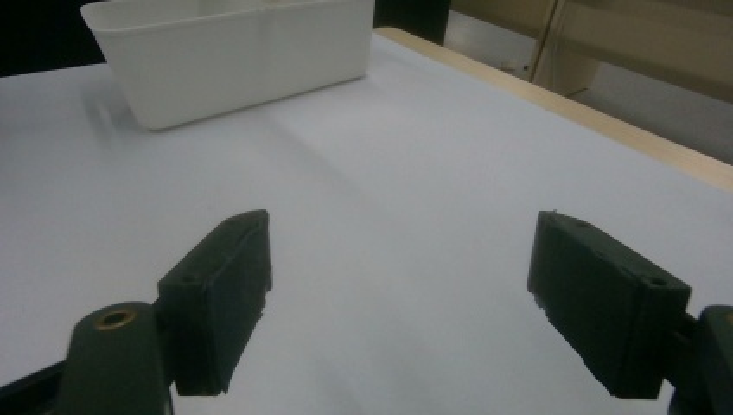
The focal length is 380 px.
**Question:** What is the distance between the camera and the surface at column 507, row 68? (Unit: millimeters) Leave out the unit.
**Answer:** 2250

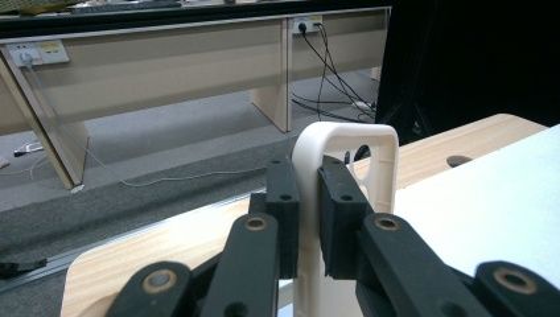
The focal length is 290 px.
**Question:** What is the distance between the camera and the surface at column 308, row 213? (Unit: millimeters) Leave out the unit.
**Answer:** 98

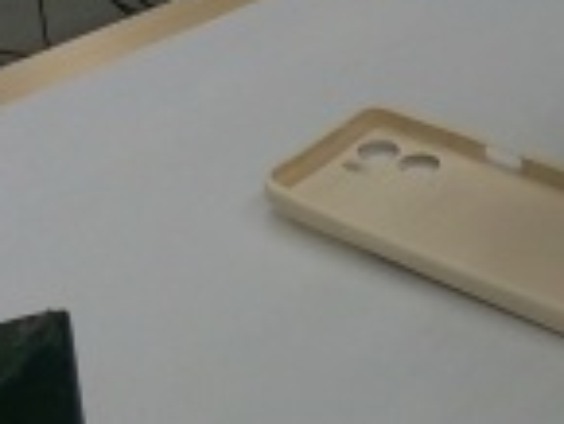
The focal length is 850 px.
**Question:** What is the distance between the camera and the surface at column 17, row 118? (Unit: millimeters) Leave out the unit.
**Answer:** 448

